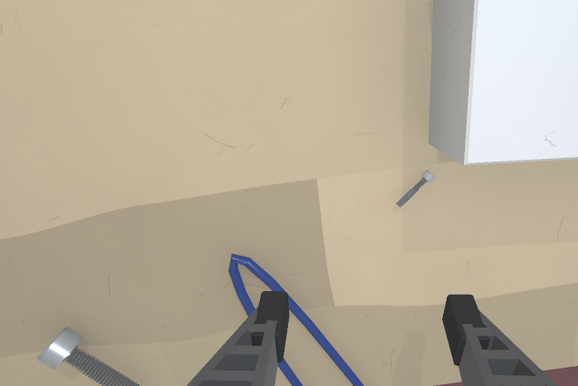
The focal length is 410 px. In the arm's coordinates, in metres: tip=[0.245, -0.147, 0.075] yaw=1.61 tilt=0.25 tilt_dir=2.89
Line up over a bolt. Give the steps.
Bolt: pixel (416, 188)
Spot straight below the gripper: (358, 271)
Gap right in the picture: about 0.021 m
Gap up in the picture: about 0.037 m
Picture right, in the arm's axes = (cos(yaw), sin(yaw)) = (cos(1.61), sin(1.61)) = (-0.039, 0.999)
Picture up, in the arm's axes = (-sin(yaw), cos(yaw)) = (-0.999, -0.039)
Move = gap right * picture right + gap up * picture up = 0.021 * (-0.039, 0.999) + 0.037 * (-0.999, -0.039) = (-0.038, 0.020) m
Goal = tip + move = (0.245, -0.147) + (-0.038, 0.020) = (0.207, -0.127) m
Length of the move = sqrt((-0.038)^2 + 0.020^2) = 0.043 m
Lined up to begin with (within 0.02 m)? 0.043 >= 0.02, so no
